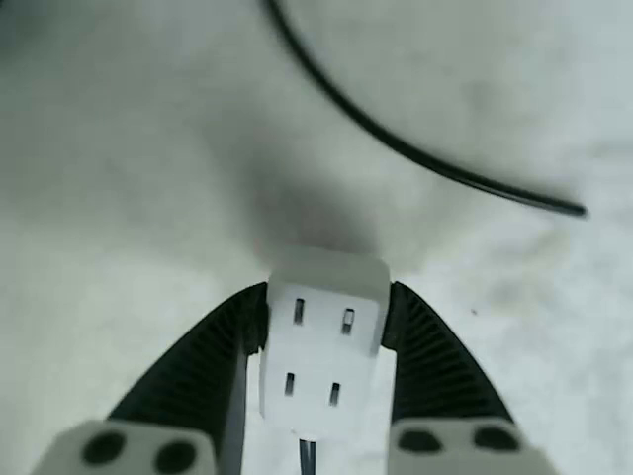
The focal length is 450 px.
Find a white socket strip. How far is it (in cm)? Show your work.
Pixel: (321, 361)
Endpoints: (263, 354), (374, 371)
Size in pixels = sqrt((374 - 263)^2 + (371 - 354)^2) = 112 px
Physical size: about 3.2 cm
Depth = focal length * physical size / size in pixels = 450 * 3.2 / 112 = 12.9 cm
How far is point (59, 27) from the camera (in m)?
0.113
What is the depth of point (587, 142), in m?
0.130
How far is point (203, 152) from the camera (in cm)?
12.6
